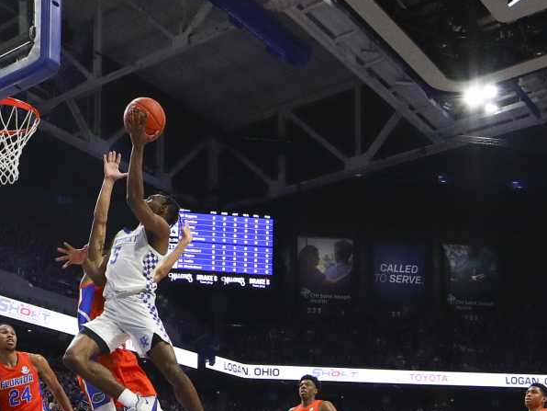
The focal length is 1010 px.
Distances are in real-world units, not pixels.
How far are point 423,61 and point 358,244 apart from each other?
888 inches

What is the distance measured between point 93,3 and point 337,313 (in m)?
17.8

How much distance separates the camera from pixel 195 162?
34.6m

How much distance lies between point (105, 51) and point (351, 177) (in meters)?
11.0

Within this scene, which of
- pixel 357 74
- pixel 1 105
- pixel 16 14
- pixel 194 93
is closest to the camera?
pixel 16 14

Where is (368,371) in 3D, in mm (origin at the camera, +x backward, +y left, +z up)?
(-36492, -3403, -5960)

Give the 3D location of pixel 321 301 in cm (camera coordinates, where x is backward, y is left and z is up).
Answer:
(-3792, -178, -358)

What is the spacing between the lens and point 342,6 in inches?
629

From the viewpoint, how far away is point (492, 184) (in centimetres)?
3869

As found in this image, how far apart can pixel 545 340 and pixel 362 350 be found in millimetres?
7419

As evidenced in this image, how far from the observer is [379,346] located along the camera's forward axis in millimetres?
37787

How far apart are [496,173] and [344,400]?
10079 mm

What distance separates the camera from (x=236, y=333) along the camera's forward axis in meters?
36.1

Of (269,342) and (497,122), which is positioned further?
(269,342)

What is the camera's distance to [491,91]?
2453cm

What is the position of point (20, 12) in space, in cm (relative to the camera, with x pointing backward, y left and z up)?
(-913, 229, 174)

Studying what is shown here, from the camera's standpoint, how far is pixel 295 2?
811 inches

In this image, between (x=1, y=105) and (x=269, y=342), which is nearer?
(x=1, y=105)

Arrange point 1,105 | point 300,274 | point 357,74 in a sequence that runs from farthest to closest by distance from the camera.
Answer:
point 300,274 > point 357,74 > point 1,105

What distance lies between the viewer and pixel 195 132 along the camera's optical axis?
33.4 metres

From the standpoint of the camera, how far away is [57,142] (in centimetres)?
3030

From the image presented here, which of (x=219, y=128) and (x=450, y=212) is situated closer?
(x=219, y=128)

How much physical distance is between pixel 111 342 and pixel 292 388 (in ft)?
102
